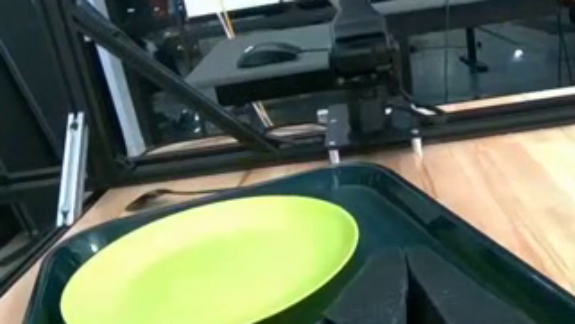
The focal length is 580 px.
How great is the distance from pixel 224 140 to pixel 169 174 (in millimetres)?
108

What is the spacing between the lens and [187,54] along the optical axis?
11.839 ft

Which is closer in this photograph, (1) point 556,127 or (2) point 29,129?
(1) point 556,127

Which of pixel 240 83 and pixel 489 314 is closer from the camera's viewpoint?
pixel 489 314

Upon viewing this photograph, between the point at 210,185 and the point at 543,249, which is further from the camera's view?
the point at 210,185

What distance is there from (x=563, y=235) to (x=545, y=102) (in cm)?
37.5

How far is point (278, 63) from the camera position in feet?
3.785

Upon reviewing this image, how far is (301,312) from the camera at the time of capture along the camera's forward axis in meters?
0.436

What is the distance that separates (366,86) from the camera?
2.417 ft

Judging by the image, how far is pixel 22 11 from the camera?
10.648 feet

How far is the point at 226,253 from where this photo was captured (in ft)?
1.800

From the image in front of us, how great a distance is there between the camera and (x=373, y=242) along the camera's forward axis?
1.688ft

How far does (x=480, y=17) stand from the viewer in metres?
1.065

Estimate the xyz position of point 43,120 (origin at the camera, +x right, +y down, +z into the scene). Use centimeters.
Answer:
(-123.2, -21.1, 313.2)

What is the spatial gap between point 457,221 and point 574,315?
140 millimetres

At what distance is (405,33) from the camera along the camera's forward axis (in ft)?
3.520

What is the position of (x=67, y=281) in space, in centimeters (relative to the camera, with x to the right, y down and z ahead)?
(-19.9, 11.0, 55.6)

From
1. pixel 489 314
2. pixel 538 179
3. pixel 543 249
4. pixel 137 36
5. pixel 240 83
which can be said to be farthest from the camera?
pixel 137 36

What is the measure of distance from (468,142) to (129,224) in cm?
41.7

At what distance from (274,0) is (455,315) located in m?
3.325

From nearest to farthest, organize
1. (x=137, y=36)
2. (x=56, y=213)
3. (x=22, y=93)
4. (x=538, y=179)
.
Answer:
(x=538, y=179) < (x=56, y=213) < (x=22, y=93) < (x=137, y=36)

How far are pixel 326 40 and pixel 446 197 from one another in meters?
0.727

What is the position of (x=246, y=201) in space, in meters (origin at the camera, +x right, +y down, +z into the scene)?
(-0.040, 0.040, 0.606)
